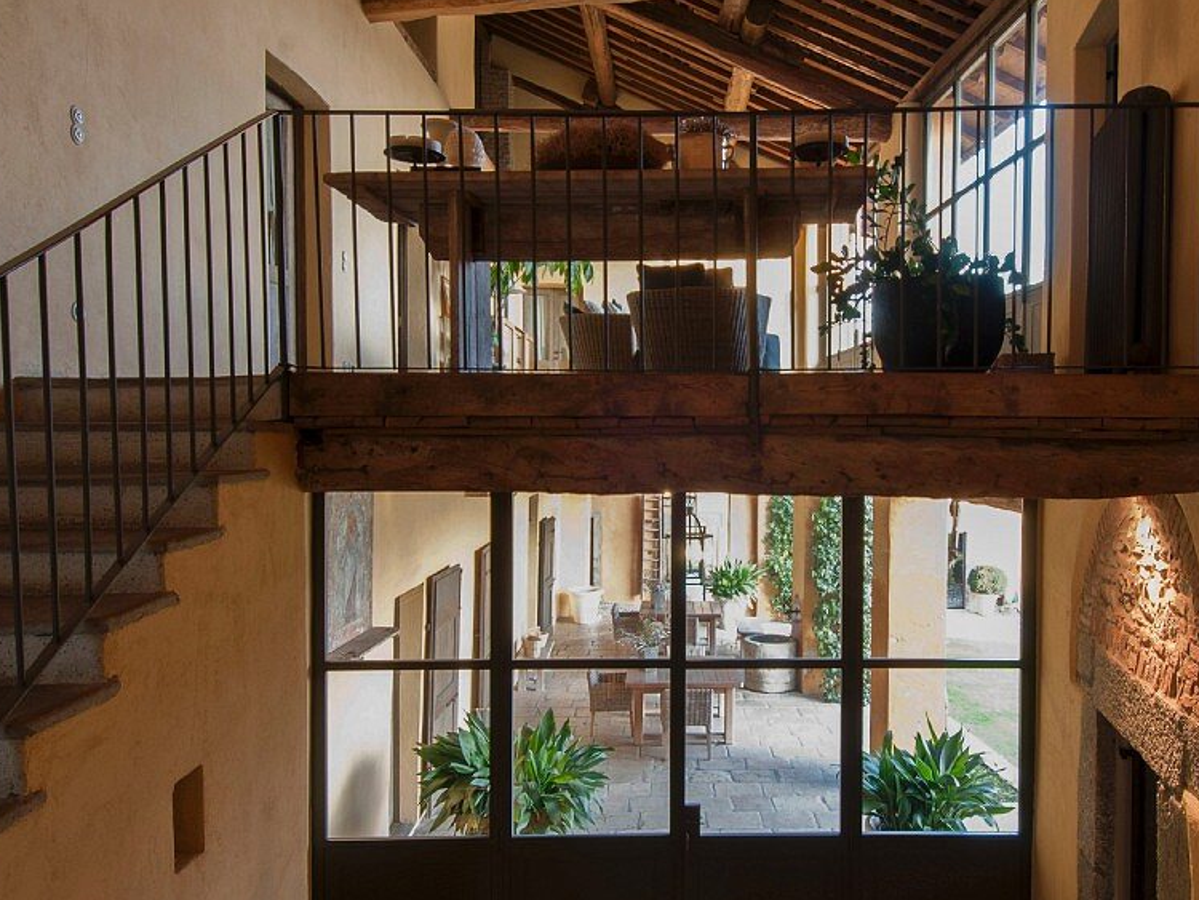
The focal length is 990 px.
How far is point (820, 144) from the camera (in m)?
4.199
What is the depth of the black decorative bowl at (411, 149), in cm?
404.7
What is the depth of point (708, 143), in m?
4.512
